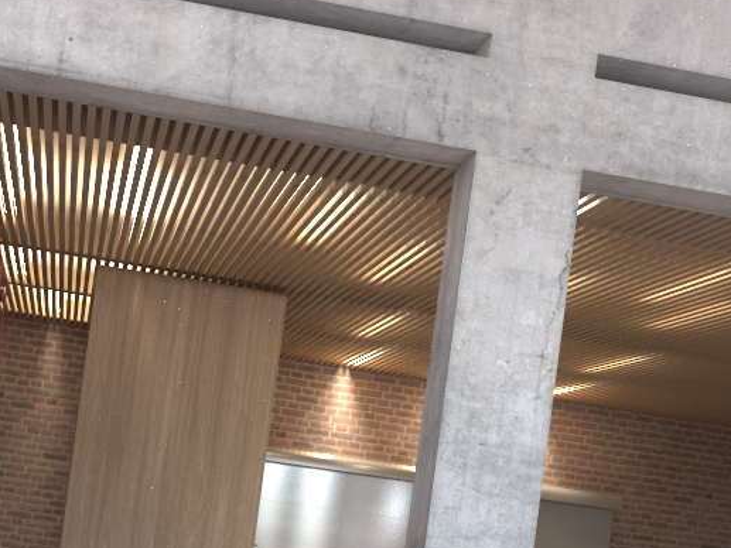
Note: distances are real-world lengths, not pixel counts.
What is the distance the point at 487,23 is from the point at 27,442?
838 centimetres

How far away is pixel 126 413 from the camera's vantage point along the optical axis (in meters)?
9.33

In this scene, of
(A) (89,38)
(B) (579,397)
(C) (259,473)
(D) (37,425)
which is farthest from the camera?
(B) (579,397)

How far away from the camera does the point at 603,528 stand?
13.8m

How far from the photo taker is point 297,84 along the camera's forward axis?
235 inches

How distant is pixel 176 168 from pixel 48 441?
687cm

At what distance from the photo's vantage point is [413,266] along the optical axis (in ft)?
28.3

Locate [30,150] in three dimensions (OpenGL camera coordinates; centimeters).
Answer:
(-207, 77, -775)

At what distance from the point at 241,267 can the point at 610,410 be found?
6572mm

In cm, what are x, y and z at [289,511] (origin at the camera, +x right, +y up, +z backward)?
(-79, -251, -1304)

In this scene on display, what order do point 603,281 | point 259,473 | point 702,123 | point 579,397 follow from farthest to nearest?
point 579,397 > point 259,473 > point 603,281 > point 702,123

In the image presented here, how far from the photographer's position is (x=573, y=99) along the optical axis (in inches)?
247

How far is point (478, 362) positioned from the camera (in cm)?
594

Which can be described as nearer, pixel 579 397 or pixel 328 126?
pixel 328 126

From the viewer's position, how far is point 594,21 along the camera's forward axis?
251 inches

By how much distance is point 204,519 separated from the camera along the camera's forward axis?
9.32 metres

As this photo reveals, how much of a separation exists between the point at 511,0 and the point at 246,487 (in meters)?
4.56

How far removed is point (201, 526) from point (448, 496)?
13.1 feet

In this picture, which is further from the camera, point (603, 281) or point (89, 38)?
point (603, 281)

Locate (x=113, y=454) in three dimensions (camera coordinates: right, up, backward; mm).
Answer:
(-1904, -1343, -9250)

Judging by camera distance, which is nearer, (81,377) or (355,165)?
(355,165)

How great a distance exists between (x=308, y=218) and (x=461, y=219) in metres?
1.72

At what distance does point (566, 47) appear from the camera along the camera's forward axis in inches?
249
